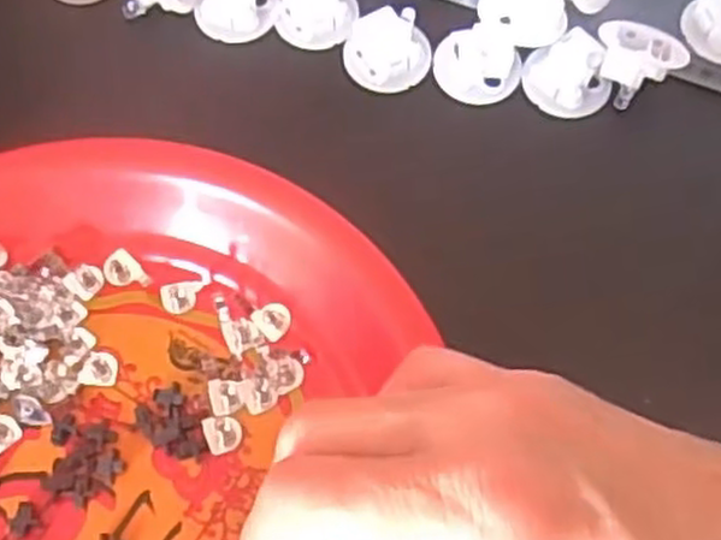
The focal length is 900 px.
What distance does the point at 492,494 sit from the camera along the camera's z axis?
164 mm

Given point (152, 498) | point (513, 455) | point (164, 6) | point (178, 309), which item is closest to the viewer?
point (513, 455)

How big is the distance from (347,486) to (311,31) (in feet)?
0.725

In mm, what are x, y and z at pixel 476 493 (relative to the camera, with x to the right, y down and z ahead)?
(21, 41, 165)

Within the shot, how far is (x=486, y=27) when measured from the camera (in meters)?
0.341

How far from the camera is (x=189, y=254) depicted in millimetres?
308

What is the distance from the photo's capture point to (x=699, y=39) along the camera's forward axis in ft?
1.142

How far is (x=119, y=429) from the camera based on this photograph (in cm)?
28.7

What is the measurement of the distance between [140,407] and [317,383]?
0.059m

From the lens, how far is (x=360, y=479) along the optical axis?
0.177 m

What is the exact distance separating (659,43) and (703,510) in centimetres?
21.6

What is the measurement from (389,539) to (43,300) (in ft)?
0.590

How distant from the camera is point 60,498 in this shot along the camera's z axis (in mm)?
275

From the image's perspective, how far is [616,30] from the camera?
1.117ft

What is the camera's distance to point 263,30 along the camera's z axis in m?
0.353

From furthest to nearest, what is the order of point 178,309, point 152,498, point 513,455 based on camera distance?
point 178,309, point 152,498, point 513,455

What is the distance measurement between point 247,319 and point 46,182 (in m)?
0.086

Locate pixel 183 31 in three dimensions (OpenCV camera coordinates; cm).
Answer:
(-7.1, -9.5, 35.8)

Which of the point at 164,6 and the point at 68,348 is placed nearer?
the point at 68,348

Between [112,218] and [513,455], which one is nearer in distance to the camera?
[513,455]

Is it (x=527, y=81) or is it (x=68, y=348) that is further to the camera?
(x=527, y=81)

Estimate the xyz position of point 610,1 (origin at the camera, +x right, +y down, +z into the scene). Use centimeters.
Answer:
(9.7, -10.4, 35.7)

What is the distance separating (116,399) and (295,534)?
13.0 centimetres
